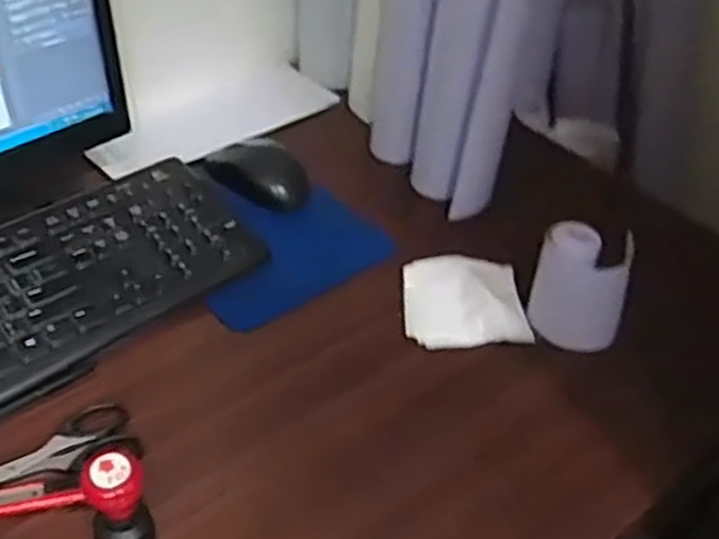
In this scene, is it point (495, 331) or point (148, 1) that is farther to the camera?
point (148, 1)

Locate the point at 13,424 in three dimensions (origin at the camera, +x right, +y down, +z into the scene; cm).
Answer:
(-24.2, 10.9, 55.8)

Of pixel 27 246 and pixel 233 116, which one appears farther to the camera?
pixel 233 116

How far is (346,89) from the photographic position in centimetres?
92.4

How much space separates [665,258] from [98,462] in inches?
21.84

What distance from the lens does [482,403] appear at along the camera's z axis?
610 mm

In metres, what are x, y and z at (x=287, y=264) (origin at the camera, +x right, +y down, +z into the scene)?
(-0.062, -0.002, 0.705)

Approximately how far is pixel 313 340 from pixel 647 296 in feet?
1.120

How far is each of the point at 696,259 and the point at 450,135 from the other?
0.815ft

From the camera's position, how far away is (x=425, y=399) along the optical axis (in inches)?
24.02

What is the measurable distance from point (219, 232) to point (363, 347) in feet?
0.525

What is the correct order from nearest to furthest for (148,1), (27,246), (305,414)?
(305,414) → (27,246) → (148,1)

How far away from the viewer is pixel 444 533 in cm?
53.4

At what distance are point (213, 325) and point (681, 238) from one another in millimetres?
433

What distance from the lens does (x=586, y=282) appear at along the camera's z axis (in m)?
0.646

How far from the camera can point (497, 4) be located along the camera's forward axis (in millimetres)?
662

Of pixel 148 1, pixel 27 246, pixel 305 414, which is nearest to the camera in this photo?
pixel 305 414

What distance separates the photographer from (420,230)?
0.807 m

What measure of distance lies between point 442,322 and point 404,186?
0.193 metres

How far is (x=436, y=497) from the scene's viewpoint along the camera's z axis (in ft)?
1.800

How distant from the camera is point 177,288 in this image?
2.183 feet

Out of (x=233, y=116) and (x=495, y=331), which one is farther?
(x=233, y=116)

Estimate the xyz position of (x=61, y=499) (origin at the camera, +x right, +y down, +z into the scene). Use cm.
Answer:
(-19.3, 14.9, 51.5)
